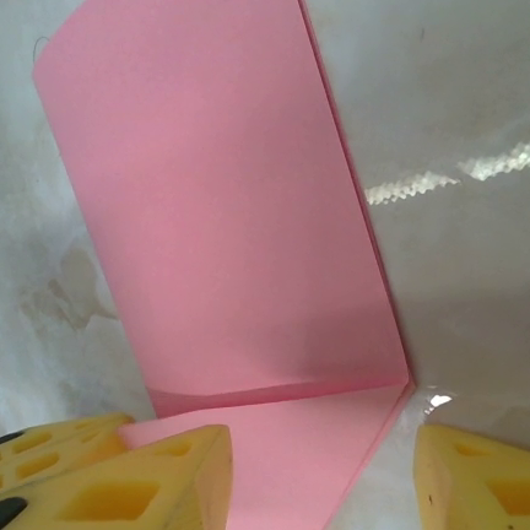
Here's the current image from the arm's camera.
For the tool to point directly at the sheet near (225,200), does it move up or down in the camera picture?
Up

Could you estimate how far the sheet near (225,200) is from the camera, in inches? Roughly is fine.
Around 4 inches

Is the sheet near (225,200) located on the left relative to the gripper in this image?
Yes

